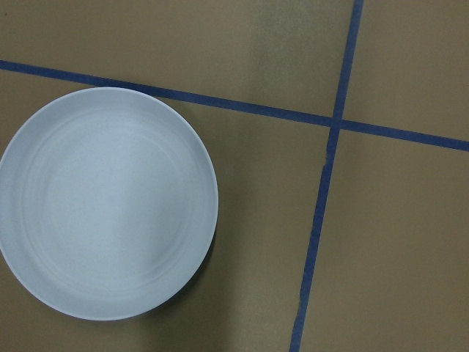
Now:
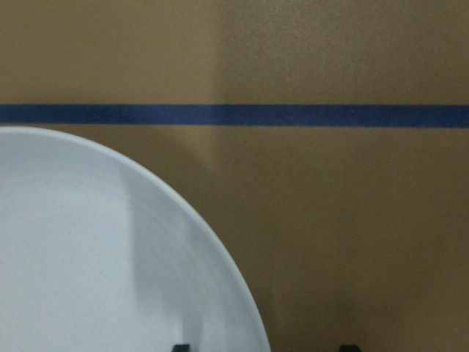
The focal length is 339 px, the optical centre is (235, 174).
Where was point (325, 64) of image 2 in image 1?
[259, 88]
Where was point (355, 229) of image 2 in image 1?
[261, 159]
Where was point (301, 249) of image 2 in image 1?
[236, 165]
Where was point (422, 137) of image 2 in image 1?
[293, 124]
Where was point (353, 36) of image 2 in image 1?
[272, 78]
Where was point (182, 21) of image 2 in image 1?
[201, 58]
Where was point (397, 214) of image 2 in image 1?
[278, 155]
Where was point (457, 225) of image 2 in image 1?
[302, 163]
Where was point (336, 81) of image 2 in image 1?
[262, 95]
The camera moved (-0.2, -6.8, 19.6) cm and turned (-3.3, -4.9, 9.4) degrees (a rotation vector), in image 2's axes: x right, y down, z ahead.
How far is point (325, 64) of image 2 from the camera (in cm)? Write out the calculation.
Same point in image 1: (259, 88)
Lens distortion: small
Without the rotation = (259, 88) rotated by (3.3, 4.9, -9.4) degrees = (272, 61)
Parallax in x = 272 − 325 = -53 px
Pixels from centre = 272 − 235 = 37 px
Depth = (focal length × move right − pixels from centre × move ahead) / parallax = (339 × (-0.2) − 37 × 19.6) / (-53) = (-67.8 − 725.2) / (-53) = -793 / (-53) = 15.0 cm
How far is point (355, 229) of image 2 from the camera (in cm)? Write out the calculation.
Same point in image 1: (261, 159)
Lens distortion: small
Without the rotation = (261, 159) rotated by (3.3, 4.9, -9.4) degrees = (286, 133)
Parallax in y = 133 − 229 = -96 px
Pixels from centre = 133 − 174 = -41 px
Depth = (focal length × move down − pixels from centre × move ahead) / parallax = (339 × (-6.8) − (-41) × 19.6) / (-96) = (-2305.2 − (-803.6)) / (-96) = -1501.6 / (-96) = 15.6 cm
